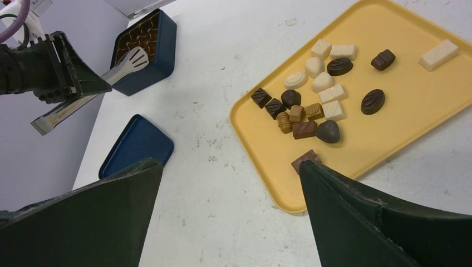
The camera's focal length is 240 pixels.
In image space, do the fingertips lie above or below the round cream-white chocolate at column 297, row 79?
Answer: Below.
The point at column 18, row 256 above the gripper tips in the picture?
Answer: Nope.
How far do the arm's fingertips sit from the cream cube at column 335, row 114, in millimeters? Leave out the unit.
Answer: 236
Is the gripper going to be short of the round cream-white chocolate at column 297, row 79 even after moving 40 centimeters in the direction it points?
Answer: Nope.
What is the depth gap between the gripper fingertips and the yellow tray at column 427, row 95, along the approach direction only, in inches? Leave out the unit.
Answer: 5.6
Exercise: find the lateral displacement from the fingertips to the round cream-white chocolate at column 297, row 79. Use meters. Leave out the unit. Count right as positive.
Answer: +0.105
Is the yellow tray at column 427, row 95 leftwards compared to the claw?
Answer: Nope.
